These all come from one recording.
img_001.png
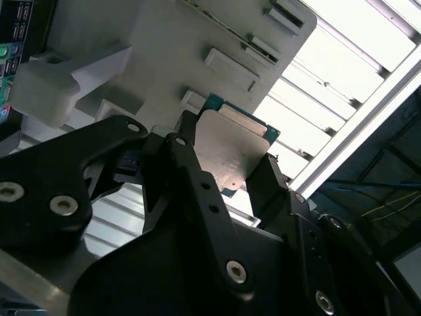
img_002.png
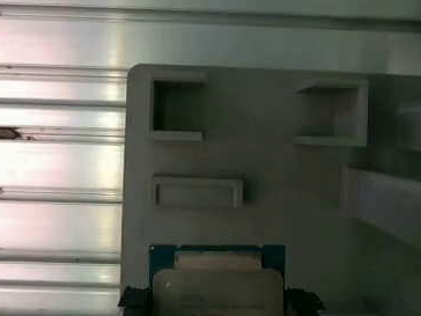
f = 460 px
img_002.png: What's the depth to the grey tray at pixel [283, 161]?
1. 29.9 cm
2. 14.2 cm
1

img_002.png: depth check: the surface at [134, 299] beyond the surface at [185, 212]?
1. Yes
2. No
2

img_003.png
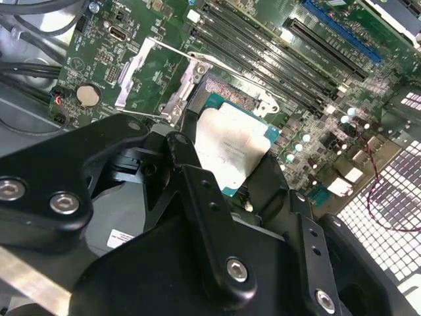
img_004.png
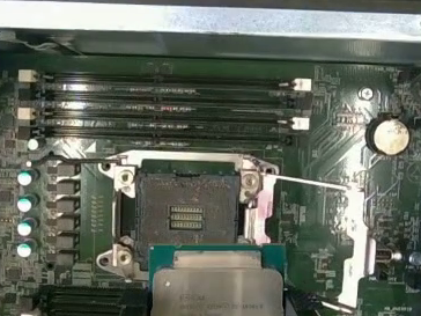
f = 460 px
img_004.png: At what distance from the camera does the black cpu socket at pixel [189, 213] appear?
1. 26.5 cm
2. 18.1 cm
1

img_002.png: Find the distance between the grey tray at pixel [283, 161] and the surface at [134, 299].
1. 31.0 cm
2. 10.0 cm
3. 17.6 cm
3

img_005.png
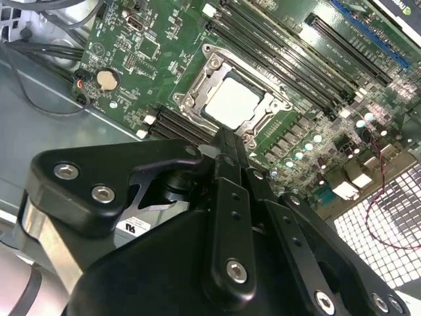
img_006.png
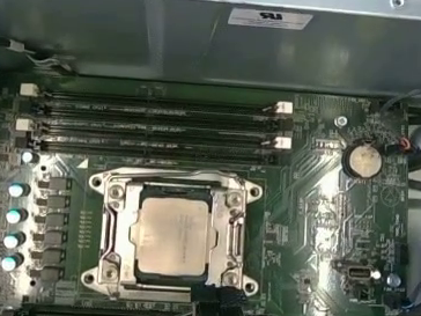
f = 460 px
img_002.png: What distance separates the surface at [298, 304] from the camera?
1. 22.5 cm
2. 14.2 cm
2

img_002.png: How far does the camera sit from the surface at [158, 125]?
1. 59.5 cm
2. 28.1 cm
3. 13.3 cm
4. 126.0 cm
2

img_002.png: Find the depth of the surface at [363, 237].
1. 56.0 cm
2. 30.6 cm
2

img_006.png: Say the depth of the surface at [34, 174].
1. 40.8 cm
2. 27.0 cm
2

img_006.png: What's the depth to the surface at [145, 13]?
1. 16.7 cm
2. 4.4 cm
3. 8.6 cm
1

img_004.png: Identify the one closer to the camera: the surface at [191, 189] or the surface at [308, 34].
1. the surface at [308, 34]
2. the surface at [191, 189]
1

